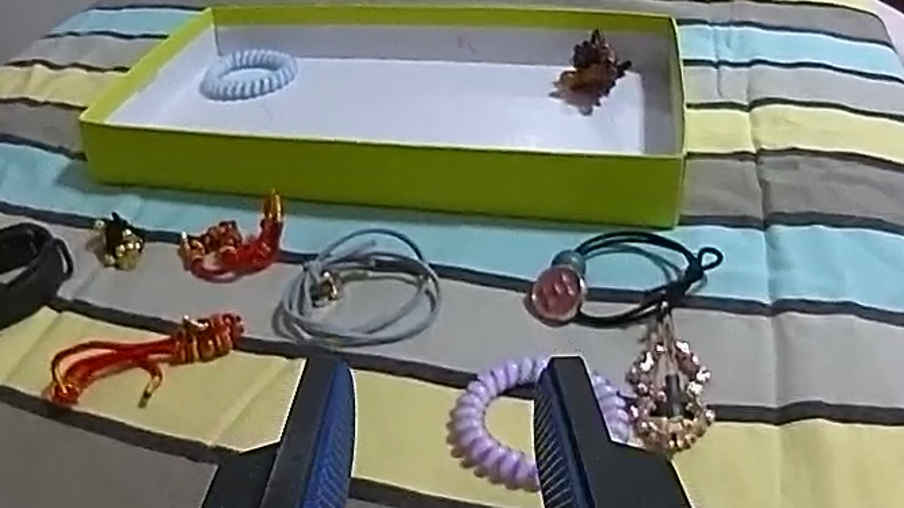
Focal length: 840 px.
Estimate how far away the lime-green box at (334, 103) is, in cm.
43.1
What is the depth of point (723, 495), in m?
0.221
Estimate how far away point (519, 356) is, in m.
0.270
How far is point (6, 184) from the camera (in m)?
0.393
